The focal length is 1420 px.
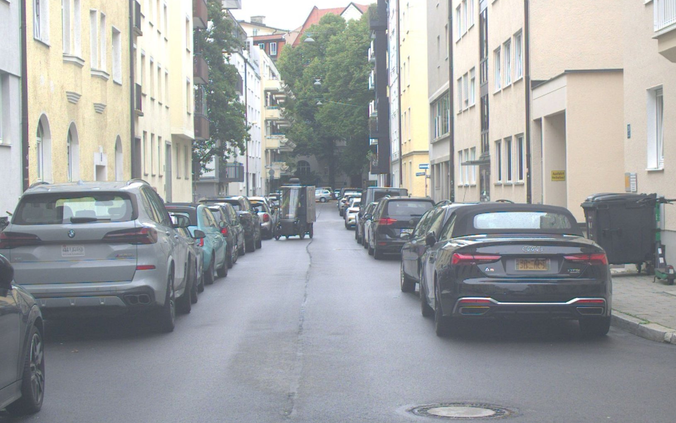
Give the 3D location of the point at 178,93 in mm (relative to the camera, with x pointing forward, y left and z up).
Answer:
(57259, 6448, 4734)

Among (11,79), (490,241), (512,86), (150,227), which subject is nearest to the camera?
(490,241)

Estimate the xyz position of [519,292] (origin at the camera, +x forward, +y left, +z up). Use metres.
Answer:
(13.98, -1.79, -0.79)

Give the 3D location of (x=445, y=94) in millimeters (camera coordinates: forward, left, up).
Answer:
(68510, -5170, 5597)

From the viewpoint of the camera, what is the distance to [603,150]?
31.0 m

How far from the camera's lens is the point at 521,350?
1365cm

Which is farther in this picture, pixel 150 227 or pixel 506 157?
pixel 506 157

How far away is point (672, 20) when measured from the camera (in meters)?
20.1

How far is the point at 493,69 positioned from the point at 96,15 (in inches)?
612

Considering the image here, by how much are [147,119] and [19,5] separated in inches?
754

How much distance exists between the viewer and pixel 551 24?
35.9m

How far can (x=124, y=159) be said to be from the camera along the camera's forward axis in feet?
138

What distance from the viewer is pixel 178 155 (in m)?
56.6

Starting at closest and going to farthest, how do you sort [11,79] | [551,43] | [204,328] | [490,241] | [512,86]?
[490,241], [204,328], [11,79], [551,43], [512,86]

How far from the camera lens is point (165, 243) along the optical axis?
15.7m

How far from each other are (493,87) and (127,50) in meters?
12.3

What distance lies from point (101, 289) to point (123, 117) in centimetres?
2711

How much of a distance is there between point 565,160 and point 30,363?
85.3ft

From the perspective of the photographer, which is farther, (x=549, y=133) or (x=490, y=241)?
(x=549, y=133)

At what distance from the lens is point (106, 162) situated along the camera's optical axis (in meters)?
38.6

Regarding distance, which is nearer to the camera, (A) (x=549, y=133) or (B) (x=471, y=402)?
(B) (x=471, y=402)

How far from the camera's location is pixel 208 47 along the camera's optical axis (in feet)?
237

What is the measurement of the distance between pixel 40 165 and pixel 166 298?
14220 millimetres
